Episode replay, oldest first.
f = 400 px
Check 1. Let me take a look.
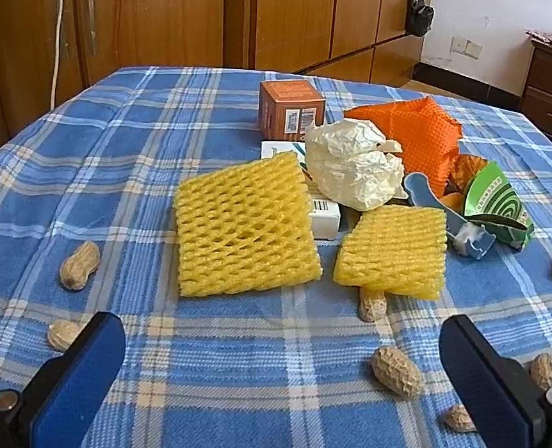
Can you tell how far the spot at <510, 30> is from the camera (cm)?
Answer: 169.6
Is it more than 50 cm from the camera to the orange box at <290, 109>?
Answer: No
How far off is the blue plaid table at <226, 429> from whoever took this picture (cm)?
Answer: 14.9
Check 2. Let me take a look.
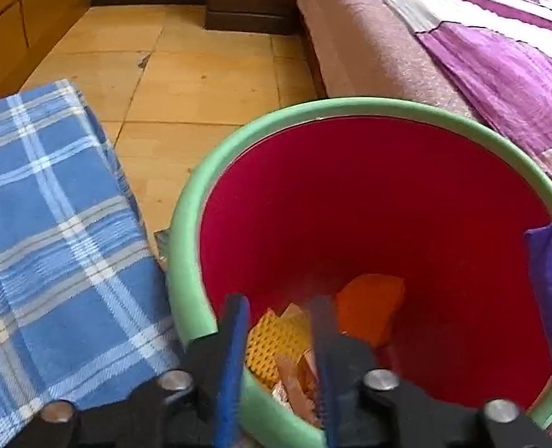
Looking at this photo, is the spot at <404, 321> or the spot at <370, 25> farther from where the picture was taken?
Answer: spot at <370, 25>
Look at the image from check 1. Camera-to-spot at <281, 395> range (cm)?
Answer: 16.3
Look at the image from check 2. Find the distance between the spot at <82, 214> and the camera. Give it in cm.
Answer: 21.1
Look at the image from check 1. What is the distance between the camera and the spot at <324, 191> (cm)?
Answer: 23.9
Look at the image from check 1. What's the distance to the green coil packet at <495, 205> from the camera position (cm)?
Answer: 25.0
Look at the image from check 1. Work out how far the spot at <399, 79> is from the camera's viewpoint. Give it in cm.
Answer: 194.3
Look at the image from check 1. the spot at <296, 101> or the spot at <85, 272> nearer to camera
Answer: spot at <85, 272>
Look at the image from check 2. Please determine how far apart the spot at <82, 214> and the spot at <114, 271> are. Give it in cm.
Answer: 4.6
